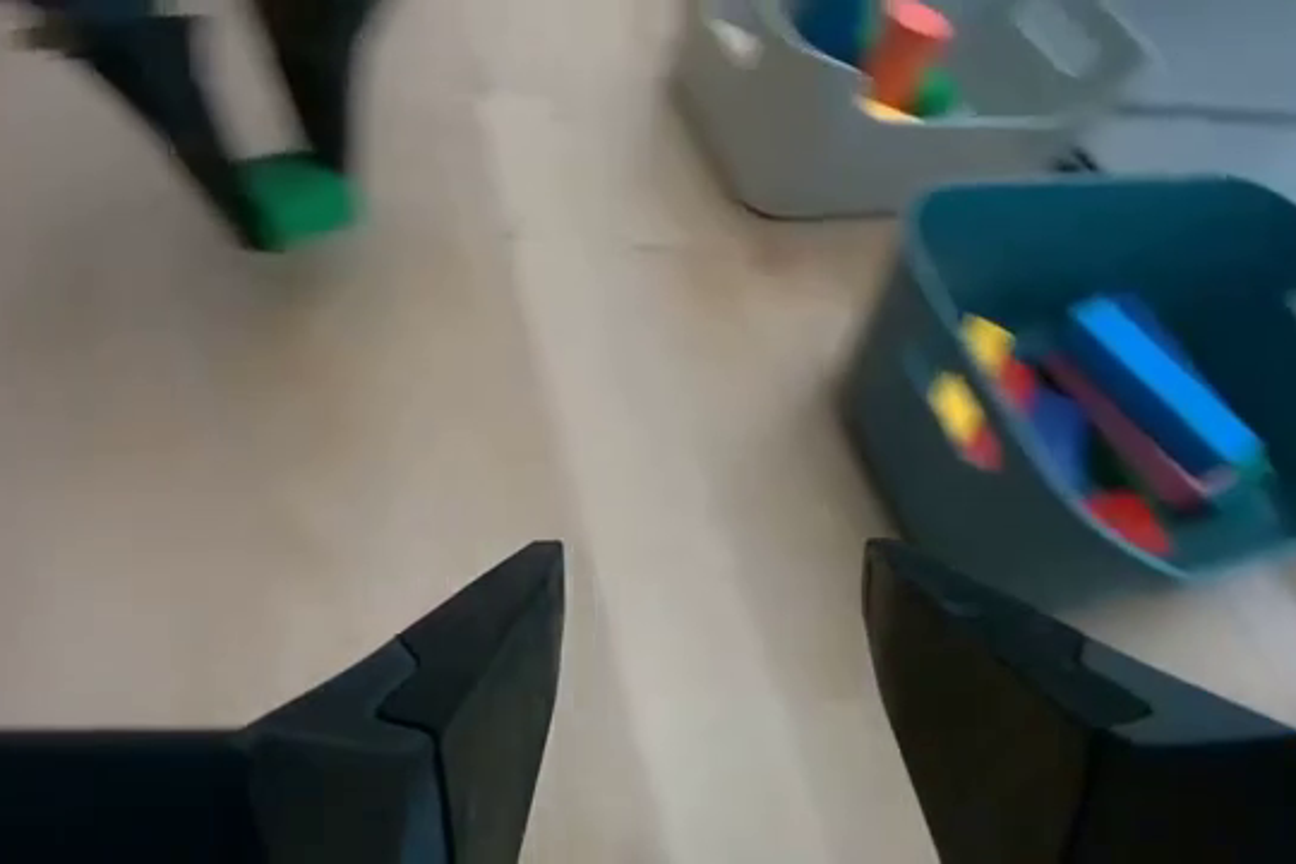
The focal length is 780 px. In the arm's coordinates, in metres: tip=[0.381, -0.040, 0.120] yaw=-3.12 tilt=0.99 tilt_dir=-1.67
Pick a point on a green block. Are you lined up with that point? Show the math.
Green block: at (303, 195)
Spot straight below the gripper: (591, 767)
Offset right in the picture ≈ -0.107 m
Offset up in the picture ≈ 0.160 m
Picture right, in the arm's axes = (cos(yaw), sin(yaw)) = (cos(-3.12), sin(-3.12)) = (-1.000, -0.022)
Picture up, in the arm's axes = (-sin(yaw), cos(yaw)) = (0.022, -1.000)
Move = offset right × picture right + offset up × picture up = -0.107 × (-1.000, -0.022) + 0.160 × (0.022, -1.000) = (0.111, -0.158) m
Goal = tip + move = (0.381, -0.040) + (0.111, -0.158) = (0.492, -0.198) m
Length of the move = √(0.111² + (-0.158)²) = 0.193 m
Lined up (within 0.02 m)? 0.193 ≥ 0.02, so no
